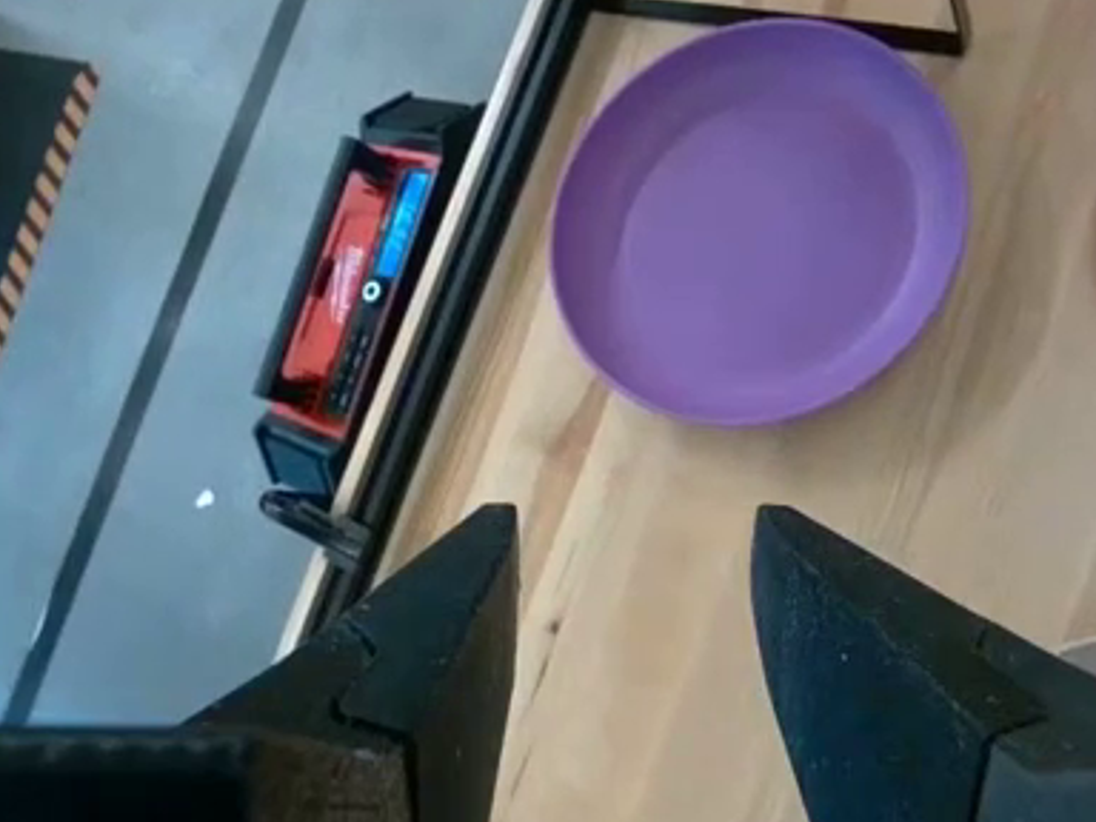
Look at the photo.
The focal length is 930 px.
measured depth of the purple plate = 44.8 centimetres
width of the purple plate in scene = 19.5 centimetres
